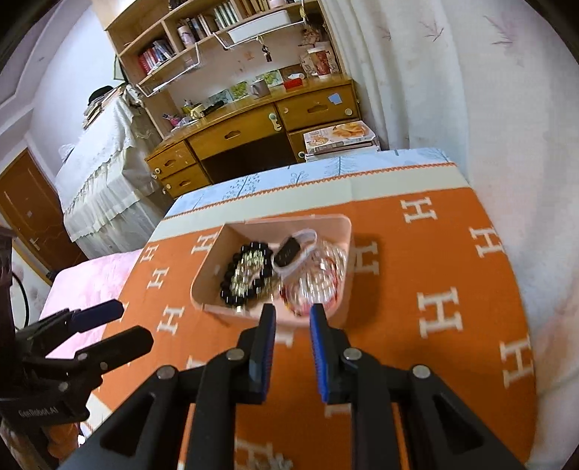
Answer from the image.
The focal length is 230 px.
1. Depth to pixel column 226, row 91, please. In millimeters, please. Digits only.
1302
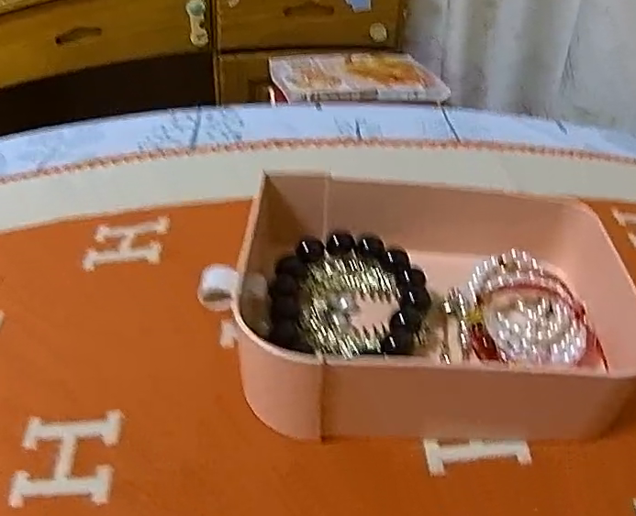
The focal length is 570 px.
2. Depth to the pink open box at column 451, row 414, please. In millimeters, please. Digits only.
209
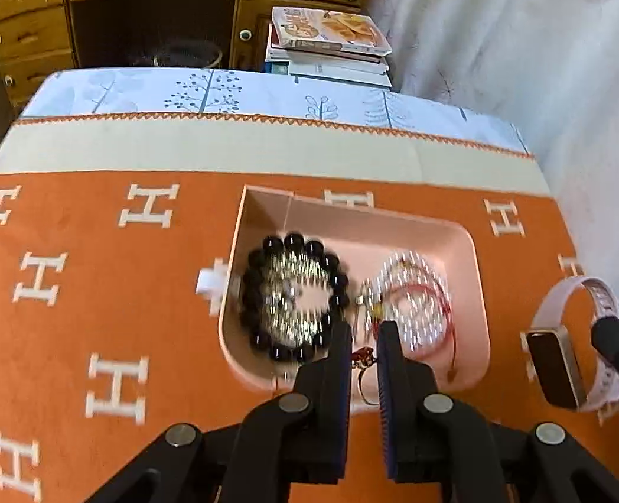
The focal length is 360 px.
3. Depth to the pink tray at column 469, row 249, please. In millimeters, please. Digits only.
266
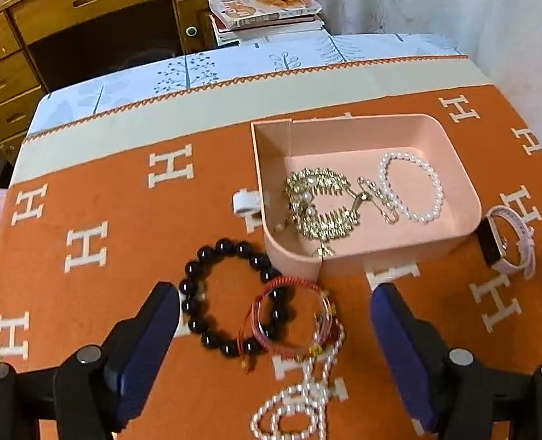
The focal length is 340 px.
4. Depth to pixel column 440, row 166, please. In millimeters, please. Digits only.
293
